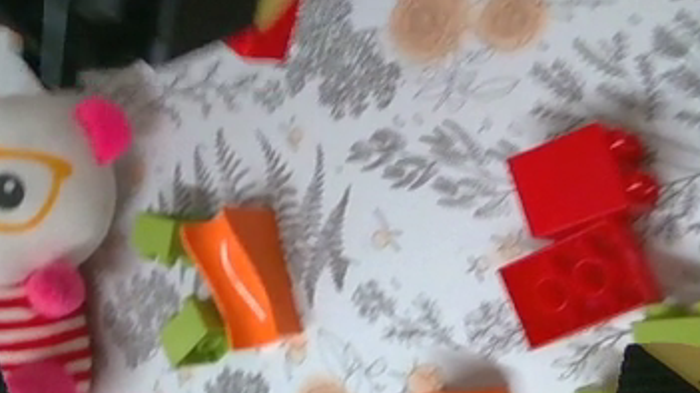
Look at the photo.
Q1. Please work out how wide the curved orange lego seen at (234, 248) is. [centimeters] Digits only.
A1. 3.8

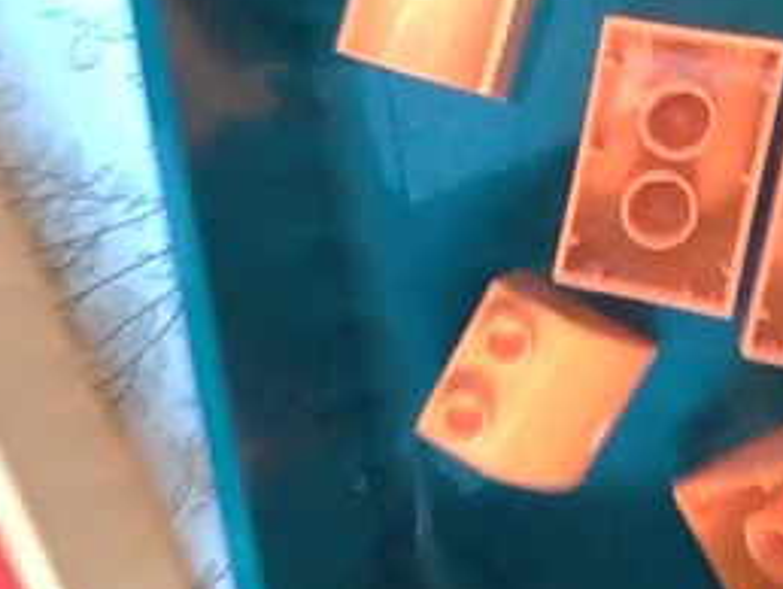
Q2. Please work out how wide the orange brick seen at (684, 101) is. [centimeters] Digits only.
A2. 3.1

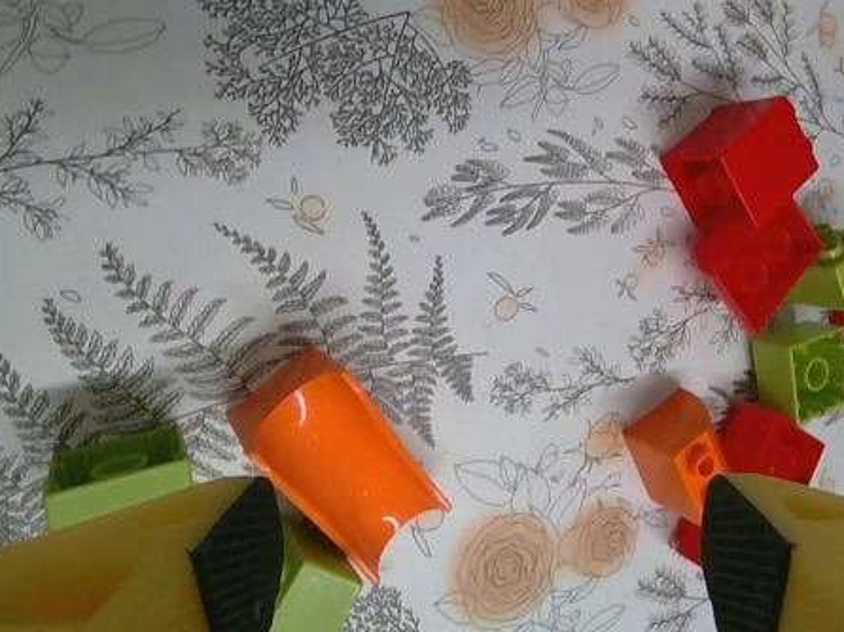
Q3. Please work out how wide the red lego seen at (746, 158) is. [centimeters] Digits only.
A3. 4.7

